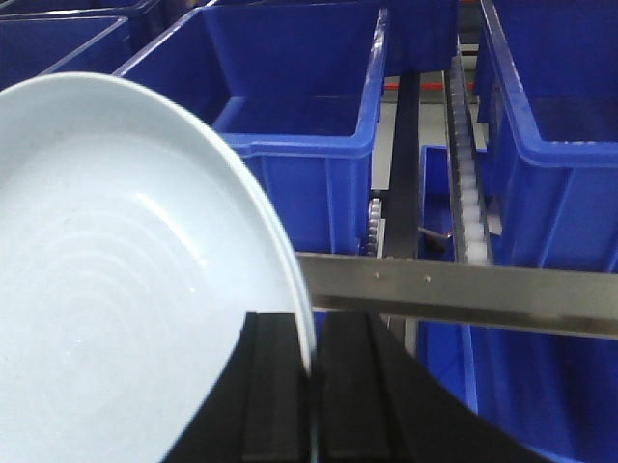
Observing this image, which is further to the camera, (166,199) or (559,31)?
(559,31)

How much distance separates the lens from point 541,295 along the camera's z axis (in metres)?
0.518

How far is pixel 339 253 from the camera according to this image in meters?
0.553

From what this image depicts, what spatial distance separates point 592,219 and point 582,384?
1.829 feet

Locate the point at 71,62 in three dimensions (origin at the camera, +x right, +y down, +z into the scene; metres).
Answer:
(-0.354, -0.230, 0.720)

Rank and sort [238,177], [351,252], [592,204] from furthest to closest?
[351,252] > [592,204] > [238,177]

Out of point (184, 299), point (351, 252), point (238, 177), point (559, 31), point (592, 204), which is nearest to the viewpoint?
point (238, 177)

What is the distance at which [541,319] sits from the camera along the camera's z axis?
52.5cm

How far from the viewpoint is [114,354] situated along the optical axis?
164mm

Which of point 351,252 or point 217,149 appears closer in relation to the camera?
point 217,149

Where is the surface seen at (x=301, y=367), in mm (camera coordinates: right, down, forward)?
(-1, 31, 95)

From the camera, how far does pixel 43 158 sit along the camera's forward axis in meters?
0.171

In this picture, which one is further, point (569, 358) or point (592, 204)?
point (569, 358)

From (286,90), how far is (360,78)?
0.147m

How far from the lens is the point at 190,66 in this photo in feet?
2.803

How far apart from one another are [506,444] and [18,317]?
0.173 m

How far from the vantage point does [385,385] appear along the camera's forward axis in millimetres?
84

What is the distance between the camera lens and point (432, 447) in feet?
0.222

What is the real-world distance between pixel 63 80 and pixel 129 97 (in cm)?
2.5

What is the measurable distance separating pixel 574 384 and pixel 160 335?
0.932 meters

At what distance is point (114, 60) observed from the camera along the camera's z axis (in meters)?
0.833

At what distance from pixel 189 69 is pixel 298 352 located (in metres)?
0.831

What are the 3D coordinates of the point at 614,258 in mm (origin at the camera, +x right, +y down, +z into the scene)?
(300, 43, 469)
